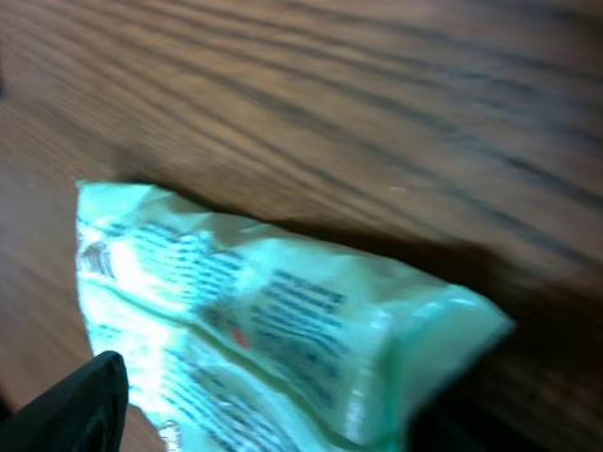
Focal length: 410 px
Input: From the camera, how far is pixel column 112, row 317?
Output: Pixel column 112, row 317 appears at a camera distance of 11.4 centimetres.
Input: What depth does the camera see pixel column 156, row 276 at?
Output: The depth of pixel column 156, row 276 is 10.0 centimetres.
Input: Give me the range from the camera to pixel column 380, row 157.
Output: In camera coordinates, pixel column 380, row 157 has a depth of 8.6 centimetres.
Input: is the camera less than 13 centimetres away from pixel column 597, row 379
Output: Yes.
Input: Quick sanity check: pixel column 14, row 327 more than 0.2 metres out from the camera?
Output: Yes.
